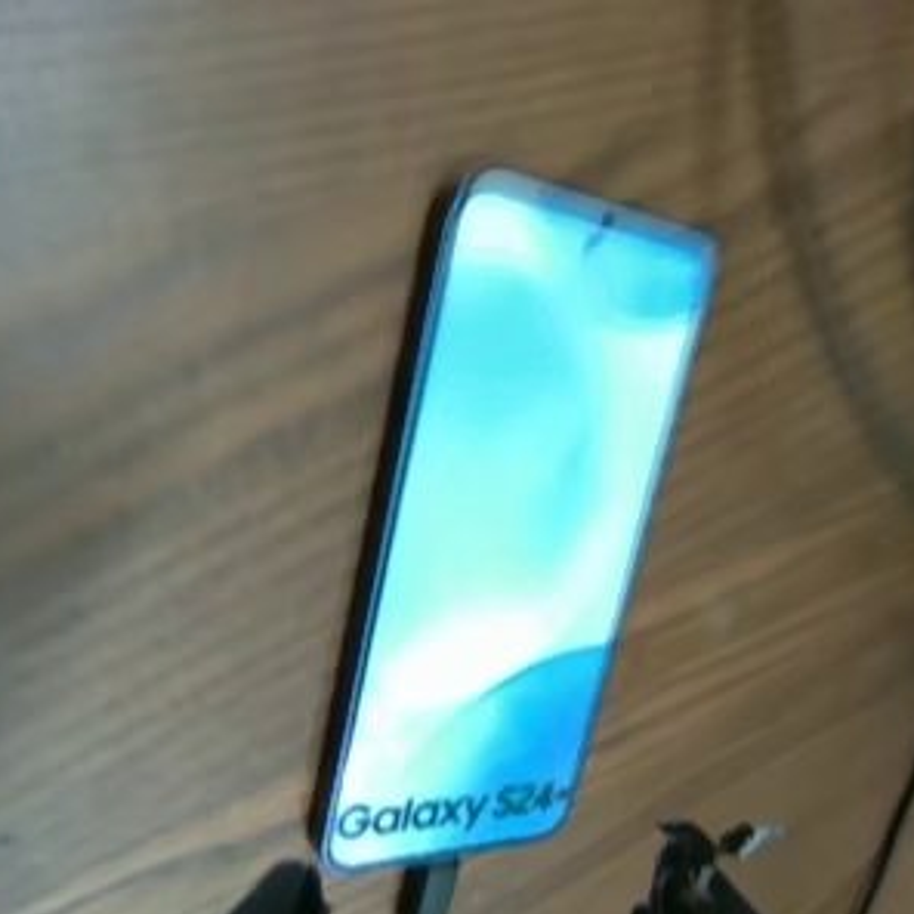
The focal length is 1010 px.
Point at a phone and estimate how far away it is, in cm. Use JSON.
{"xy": [560, 310], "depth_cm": 21.8}
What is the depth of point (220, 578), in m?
0.204
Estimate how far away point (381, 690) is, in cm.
22.6
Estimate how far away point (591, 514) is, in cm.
24.4
